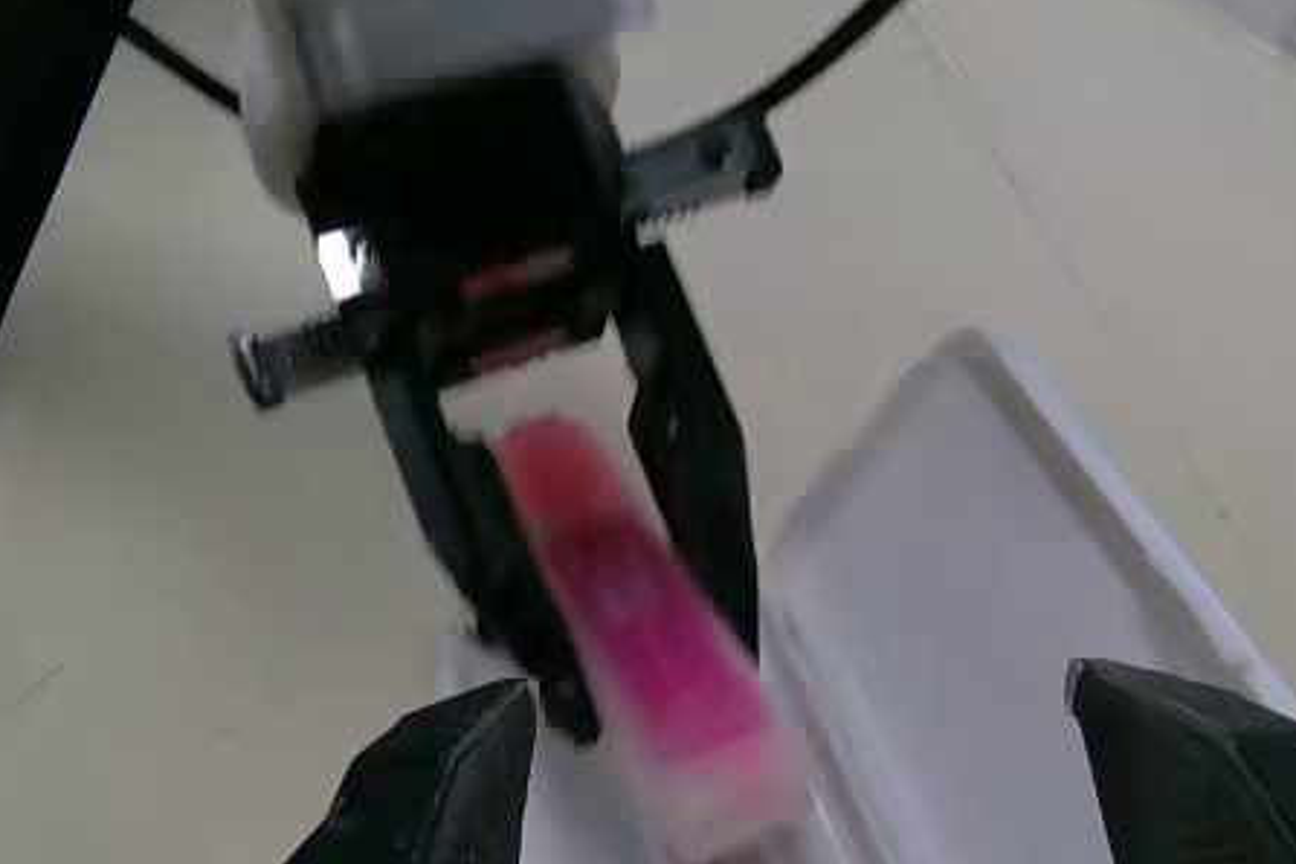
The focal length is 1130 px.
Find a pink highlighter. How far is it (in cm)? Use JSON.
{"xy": [697, 734], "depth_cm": 19.2}
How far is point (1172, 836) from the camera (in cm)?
8.3
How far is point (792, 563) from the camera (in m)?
0.302
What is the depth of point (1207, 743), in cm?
7.8
